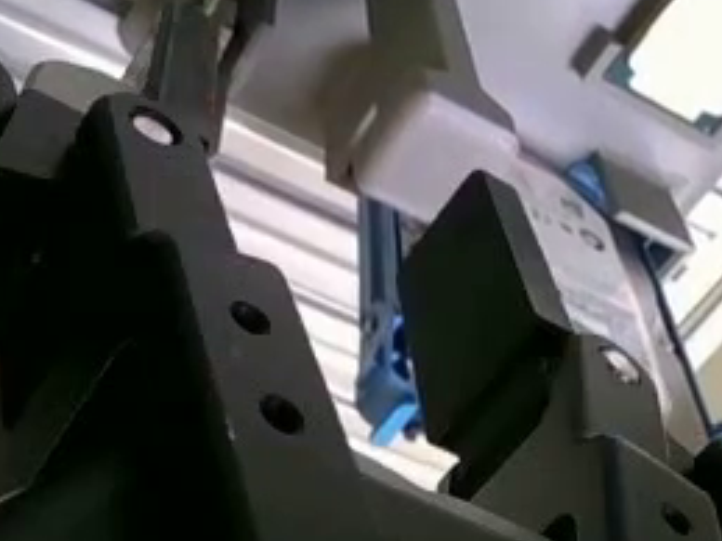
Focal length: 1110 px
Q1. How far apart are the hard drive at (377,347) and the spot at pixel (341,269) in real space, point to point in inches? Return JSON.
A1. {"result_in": 6.5}

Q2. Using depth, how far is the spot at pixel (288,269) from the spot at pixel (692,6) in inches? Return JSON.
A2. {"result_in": 7.0}

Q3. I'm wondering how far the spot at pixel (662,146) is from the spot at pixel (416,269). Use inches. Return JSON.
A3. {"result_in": 10.6}

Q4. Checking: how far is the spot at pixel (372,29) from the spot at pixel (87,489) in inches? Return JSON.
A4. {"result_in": 10.1}

